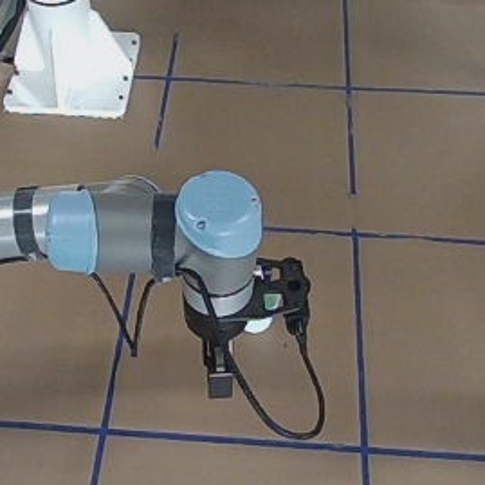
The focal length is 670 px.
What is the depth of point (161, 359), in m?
1.093
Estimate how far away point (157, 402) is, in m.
1.052
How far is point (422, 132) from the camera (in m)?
1.395
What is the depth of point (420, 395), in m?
1.058
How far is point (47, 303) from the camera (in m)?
1.152
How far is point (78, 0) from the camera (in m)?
1.286
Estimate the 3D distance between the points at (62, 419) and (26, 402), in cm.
6.8
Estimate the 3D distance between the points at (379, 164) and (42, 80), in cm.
74.5
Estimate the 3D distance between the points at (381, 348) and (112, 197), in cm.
64.7
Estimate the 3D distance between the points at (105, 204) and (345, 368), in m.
0.619
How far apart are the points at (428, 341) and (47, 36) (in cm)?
93.1
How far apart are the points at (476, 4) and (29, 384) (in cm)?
135.9
